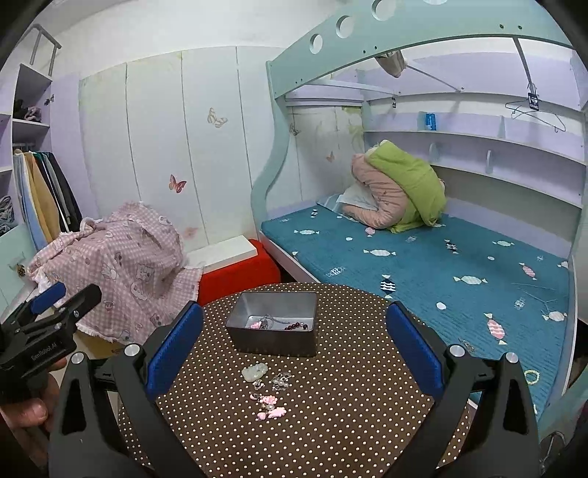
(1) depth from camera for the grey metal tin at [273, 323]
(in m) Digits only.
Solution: 0.415
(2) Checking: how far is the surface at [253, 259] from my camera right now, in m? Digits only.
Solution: 1.405
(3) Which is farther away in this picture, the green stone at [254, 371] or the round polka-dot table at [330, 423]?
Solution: green stone
